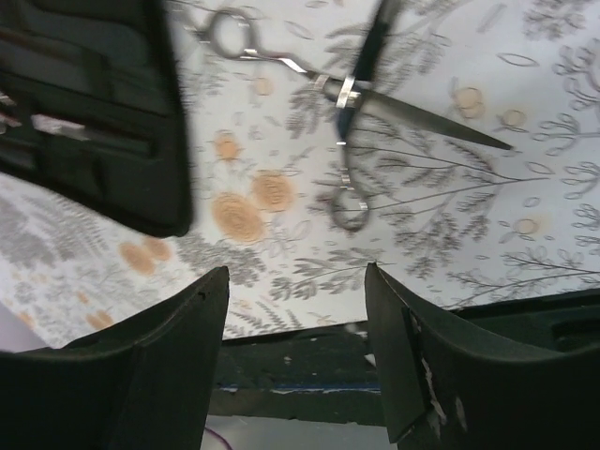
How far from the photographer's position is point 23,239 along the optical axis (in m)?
0.430

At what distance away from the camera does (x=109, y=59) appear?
0.687 ft

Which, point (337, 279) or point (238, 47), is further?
point (337, 279)

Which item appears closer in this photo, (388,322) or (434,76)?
(388,322)

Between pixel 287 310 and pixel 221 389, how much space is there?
0.217 metres

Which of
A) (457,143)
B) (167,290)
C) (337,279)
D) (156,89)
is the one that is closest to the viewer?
(457,143)

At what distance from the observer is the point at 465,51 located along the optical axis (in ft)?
0.475

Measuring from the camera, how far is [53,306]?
523 mm

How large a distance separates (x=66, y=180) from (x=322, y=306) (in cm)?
22.8

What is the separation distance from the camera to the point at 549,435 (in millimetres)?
45

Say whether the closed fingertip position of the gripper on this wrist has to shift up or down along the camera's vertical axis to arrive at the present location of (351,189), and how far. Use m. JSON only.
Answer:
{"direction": "up", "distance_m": 0.041}

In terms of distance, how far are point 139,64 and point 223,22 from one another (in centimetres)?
5.4

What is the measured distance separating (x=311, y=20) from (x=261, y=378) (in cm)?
34.2

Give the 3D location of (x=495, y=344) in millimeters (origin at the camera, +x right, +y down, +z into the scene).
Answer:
(39, 23, 73)

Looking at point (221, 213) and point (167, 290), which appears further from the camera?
point (167, 290)

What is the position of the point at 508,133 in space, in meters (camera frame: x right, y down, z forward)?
(0.089, -0.041, 0.156)

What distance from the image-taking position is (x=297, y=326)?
0.994ft

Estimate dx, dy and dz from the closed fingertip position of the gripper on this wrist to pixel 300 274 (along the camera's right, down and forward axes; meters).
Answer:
(0.001, 0.013, 0.114)

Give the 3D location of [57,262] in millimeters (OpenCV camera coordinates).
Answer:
(-286, 40, 429)

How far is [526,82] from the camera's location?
0.142 m

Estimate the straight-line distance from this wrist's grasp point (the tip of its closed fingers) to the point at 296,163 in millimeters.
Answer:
82

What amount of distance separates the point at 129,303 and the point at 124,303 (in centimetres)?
1.1

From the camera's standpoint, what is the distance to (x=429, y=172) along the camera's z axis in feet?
0.590

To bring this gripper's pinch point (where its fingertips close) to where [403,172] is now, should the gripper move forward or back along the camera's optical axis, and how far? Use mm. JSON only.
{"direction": "forward", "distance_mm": 37}

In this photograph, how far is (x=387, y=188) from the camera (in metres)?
0.195

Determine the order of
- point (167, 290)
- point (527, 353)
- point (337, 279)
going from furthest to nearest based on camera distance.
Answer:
point (167, 290) → point (337, 279) → point (527, 353)

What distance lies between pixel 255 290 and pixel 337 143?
15.1 centimetres
